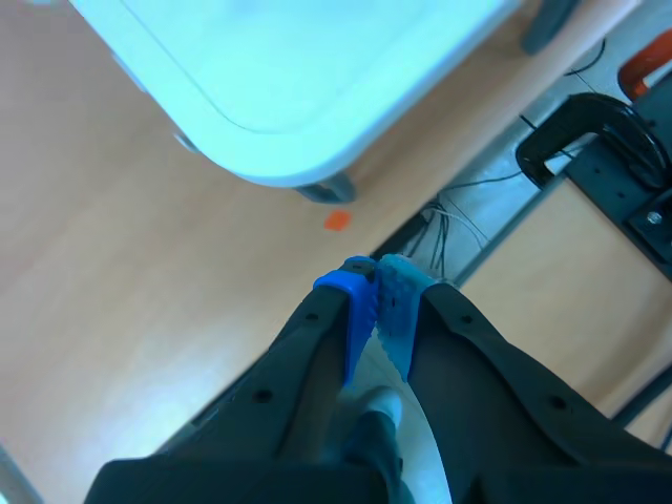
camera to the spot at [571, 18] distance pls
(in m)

0.387

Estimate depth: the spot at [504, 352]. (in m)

0.078

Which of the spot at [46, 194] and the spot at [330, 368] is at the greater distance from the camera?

spot at [46, 194]

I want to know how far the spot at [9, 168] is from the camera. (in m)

0.475

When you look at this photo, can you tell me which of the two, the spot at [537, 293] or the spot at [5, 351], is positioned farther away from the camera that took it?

spot at [5, 351]

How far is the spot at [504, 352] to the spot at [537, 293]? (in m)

0.341

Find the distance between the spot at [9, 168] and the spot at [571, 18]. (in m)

0.622

